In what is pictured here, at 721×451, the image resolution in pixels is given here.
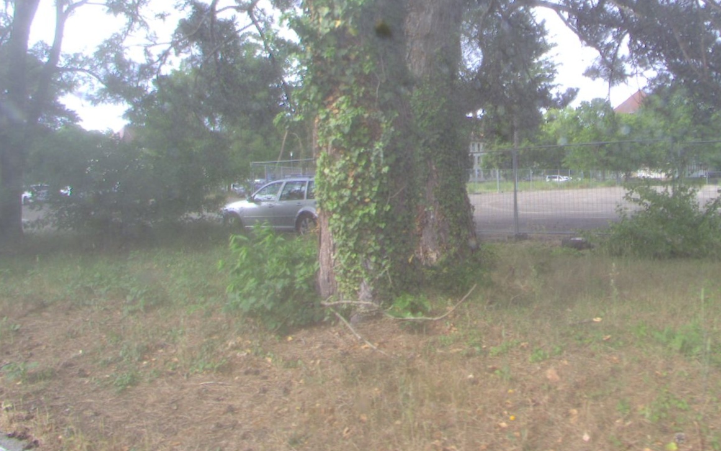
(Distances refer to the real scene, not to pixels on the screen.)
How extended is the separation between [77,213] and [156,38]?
11.8ft

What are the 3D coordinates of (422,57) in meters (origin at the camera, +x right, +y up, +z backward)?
(0.73, 1.91, -7.06)

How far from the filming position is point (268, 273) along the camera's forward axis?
5.09 meters

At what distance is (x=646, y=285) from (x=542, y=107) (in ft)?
29.1

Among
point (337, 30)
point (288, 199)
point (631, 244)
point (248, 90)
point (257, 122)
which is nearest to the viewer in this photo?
point (337, 30)

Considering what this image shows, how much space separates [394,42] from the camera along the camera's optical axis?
16.6 feet

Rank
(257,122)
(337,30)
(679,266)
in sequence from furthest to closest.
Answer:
(257,122), (679,266), (337,30)

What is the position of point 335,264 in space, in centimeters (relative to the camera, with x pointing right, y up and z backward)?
(-18, -29, -484)

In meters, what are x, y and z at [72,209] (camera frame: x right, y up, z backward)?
(-5.17, 0.32, -12.05)

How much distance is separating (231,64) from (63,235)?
459 centimetres

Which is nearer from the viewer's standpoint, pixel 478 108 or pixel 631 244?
pixel 631 244

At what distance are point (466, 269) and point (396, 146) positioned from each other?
1.40 meters

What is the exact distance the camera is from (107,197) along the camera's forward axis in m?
12.3

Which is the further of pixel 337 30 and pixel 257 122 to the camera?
pixel 257 122

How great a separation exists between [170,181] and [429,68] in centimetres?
600

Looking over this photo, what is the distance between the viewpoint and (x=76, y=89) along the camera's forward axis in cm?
1630

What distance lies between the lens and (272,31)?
15.1ft

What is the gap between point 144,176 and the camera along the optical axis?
1242cm

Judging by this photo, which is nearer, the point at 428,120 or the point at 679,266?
the point at 428,120

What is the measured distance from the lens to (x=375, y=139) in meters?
4.65

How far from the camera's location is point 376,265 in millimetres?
4730

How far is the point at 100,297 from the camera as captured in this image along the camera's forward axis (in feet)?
21.2

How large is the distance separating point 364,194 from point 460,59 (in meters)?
3.39
